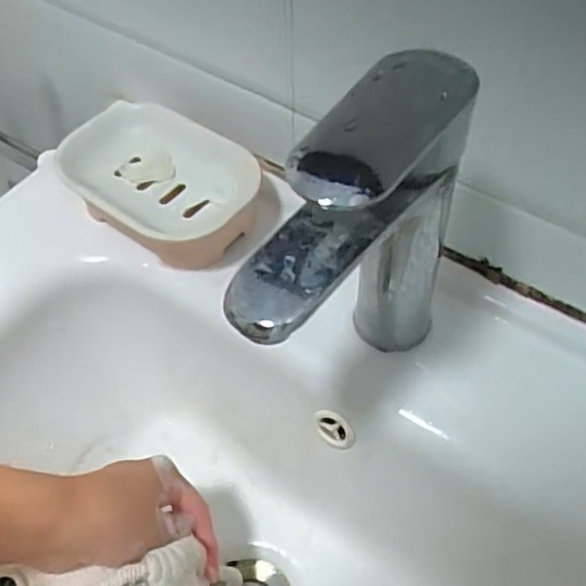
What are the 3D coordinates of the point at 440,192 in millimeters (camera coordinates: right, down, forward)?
(67, -46, 304)

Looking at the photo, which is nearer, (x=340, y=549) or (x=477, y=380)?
(x=477, y=380)

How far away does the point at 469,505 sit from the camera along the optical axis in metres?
0.395

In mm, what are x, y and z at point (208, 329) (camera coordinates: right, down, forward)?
(-61, 26, 477)

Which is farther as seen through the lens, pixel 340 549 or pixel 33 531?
pixel 340 549

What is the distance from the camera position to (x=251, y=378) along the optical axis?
0.467m

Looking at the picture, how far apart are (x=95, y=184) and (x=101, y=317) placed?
0.315ft

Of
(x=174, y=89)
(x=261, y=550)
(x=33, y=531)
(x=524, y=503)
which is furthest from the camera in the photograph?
(x=174, y=89)

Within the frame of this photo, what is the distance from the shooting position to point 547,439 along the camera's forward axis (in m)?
0.384

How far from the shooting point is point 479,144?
543mm

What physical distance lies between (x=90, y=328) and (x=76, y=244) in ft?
0.206

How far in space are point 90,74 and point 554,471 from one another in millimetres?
485

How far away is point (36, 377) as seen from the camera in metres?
0.492

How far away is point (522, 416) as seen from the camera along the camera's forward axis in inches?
15.37

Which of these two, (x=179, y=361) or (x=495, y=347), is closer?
(x=495, y=347)

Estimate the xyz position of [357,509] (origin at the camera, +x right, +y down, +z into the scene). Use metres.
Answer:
(0.042, 0.141, 0.434)

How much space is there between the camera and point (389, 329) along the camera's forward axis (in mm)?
396

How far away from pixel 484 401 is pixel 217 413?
195 mm

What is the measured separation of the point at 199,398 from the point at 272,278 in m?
0.245

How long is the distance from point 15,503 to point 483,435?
0.839ft

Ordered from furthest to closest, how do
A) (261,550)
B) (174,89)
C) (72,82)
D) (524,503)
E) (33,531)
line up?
(72,82), (174,89), (261,550), (524,503), (33,531)

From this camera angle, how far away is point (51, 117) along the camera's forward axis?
2.217 feet

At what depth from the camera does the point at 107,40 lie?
1.734ft
